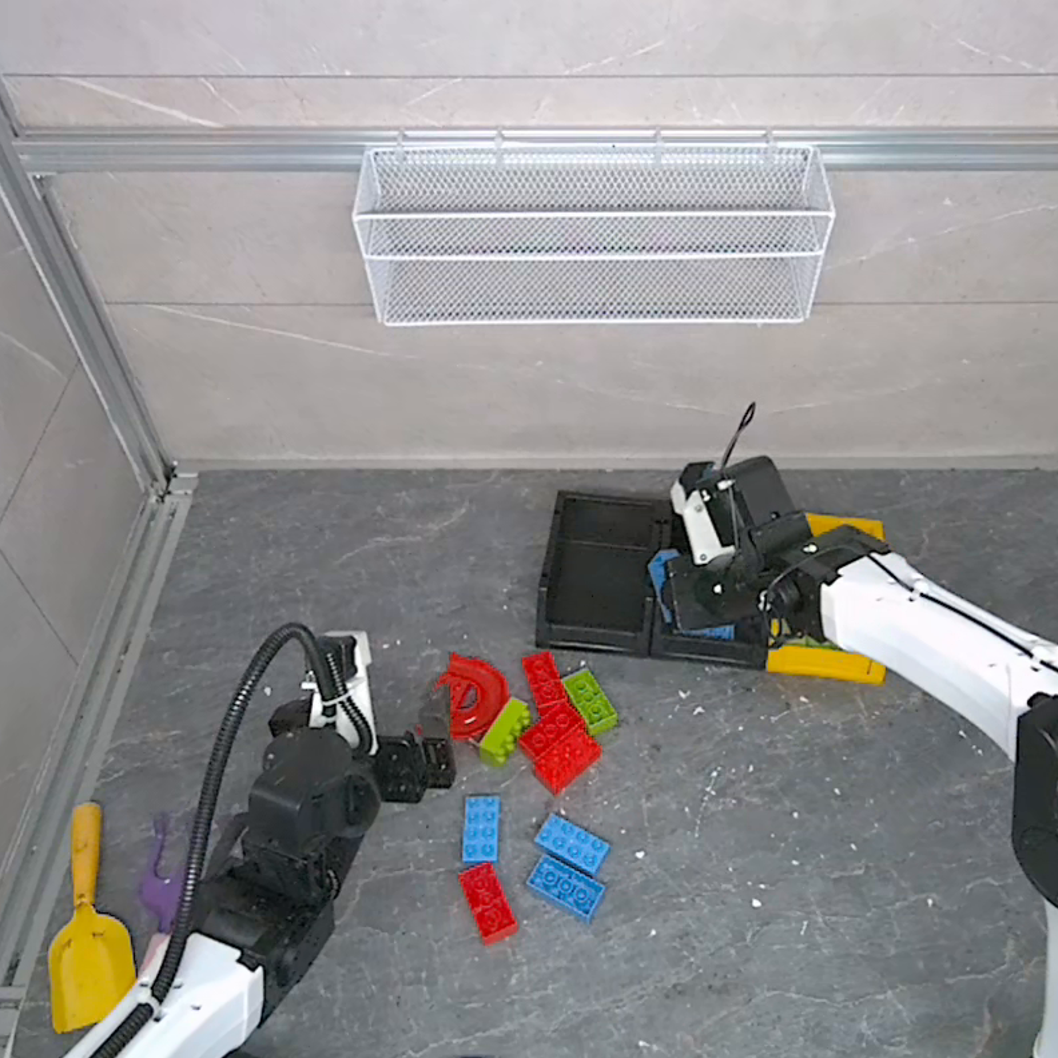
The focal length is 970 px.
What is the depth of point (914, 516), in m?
1.189
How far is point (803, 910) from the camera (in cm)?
88.1
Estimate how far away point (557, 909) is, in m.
0.866
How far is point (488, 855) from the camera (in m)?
0.896
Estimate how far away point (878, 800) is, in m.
0.946
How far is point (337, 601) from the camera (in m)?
1.101
